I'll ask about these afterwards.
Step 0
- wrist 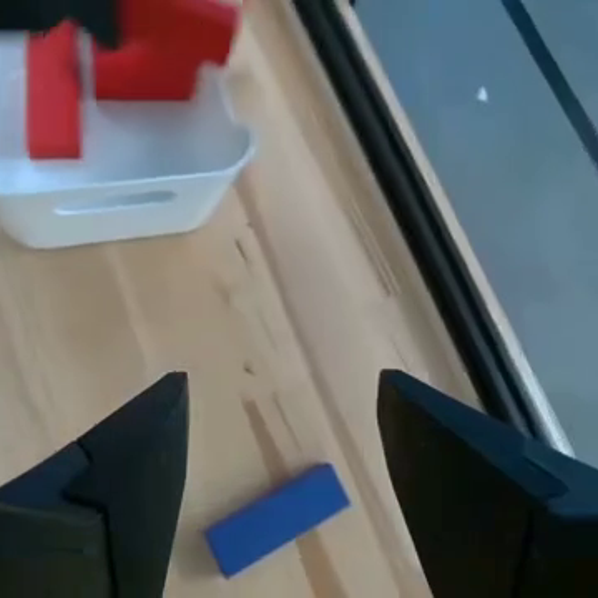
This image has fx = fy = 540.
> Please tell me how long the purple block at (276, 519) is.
roughly 7.5 cm
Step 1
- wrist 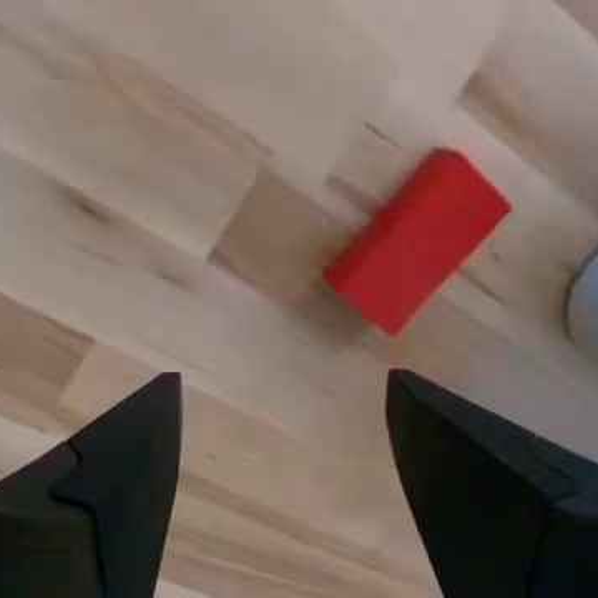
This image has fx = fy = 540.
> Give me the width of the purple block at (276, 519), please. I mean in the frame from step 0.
roughly 2.7 cm
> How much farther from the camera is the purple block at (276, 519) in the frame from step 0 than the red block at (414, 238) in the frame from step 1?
9.4 cm
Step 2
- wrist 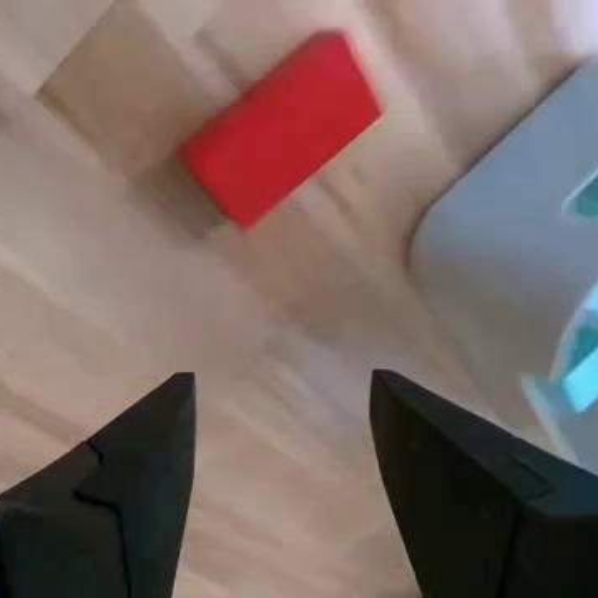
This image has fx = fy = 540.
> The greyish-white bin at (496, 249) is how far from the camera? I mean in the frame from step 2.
roughly 17.4 cm
